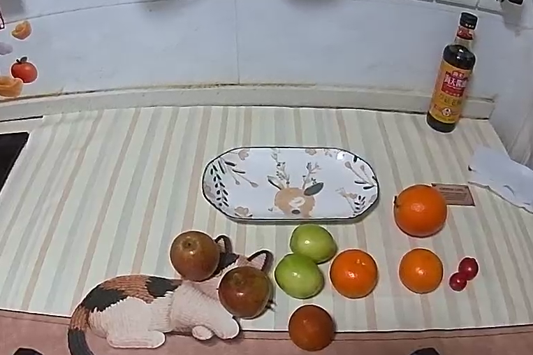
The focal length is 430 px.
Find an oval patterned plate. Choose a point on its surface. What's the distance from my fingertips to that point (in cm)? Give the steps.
Where the fingertips would meet: pixel (223, 338), depth ~ 13.1 cm
Oval patterned plate: pixel (289, 182), depth ~ 68.0 cm
Forward = object depth - fingertip depth = 68.0 - 13.1 = 54.9 cm
Right of the fingertips ~ 10.4 cm
Down from the fingertips ~ -10.6 cm
Straight-line distance = sqrt(forward**2 + right**2 + down**2) = sqrt(54.9**2 + 10.4**2 + (-10.6)**2) = 56.9 cm
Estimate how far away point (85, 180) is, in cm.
72.0
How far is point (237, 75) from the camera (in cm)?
78.9
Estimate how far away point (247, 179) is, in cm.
68.6
